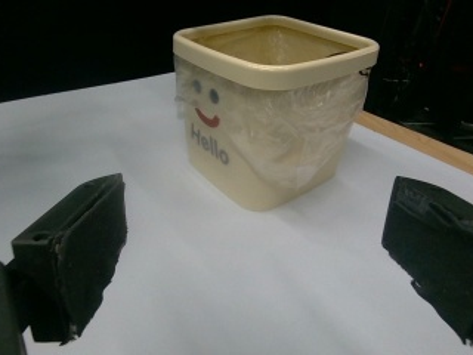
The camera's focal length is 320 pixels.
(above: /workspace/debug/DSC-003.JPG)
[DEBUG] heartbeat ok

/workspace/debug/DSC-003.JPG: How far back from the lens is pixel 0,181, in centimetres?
35.1 cm

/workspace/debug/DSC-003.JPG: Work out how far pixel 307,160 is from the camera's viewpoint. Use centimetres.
30.7 cm

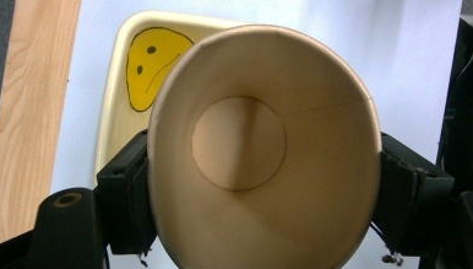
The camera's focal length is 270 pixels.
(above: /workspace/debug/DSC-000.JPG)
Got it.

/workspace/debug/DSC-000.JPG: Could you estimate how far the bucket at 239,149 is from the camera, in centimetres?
14.8 cm

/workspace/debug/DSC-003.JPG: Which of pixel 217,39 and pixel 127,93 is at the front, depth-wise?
pixel 217,39

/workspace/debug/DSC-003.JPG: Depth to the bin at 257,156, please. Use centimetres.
28.6 cm

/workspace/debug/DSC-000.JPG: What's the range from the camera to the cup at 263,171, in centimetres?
14.7 cm

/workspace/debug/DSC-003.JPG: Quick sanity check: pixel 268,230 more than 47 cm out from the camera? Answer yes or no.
no

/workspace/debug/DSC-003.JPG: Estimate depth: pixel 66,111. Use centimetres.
50.0 cm

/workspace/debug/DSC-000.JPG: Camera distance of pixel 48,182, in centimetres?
36.0 cm

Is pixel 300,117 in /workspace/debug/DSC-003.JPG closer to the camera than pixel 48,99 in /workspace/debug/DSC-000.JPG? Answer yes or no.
yes

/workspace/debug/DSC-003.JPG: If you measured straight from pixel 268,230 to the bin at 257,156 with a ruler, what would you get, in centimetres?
7.3 cm

